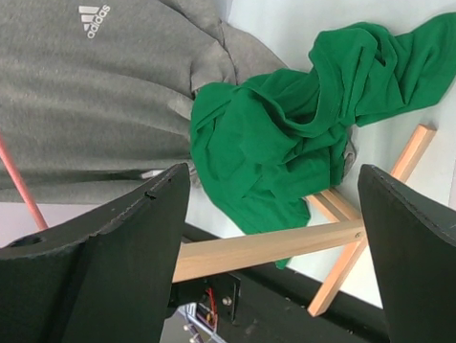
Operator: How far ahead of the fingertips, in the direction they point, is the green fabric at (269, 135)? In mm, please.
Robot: 169 mm
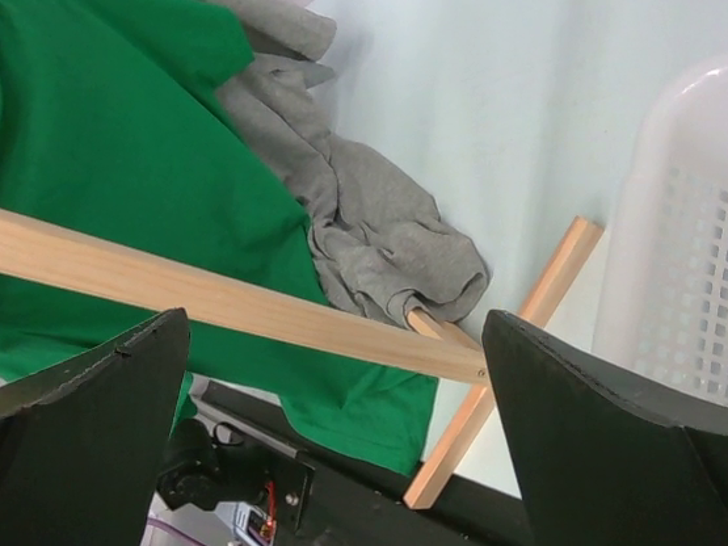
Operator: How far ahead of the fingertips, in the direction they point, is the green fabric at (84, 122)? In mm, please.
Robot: 311 mm
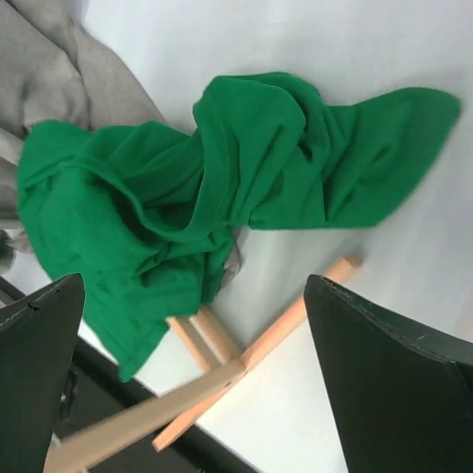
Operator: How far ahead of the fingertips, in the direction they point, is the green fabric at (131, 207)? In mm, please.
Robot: 106 mm
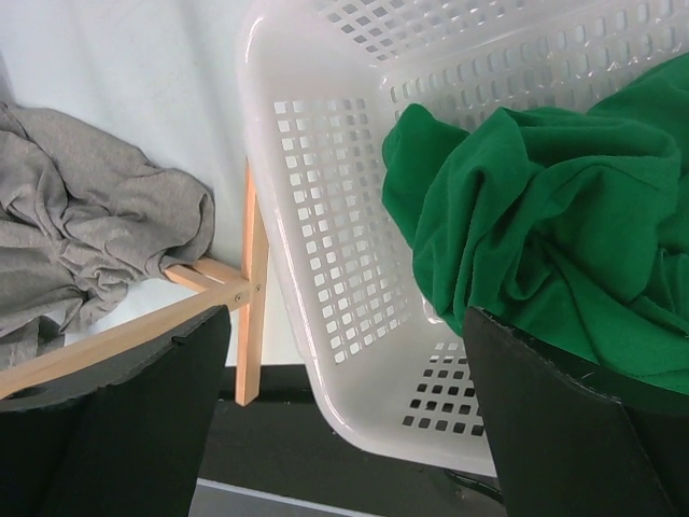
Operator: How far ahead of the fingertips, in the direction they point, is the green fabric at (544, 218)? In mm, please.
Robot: 33 mm
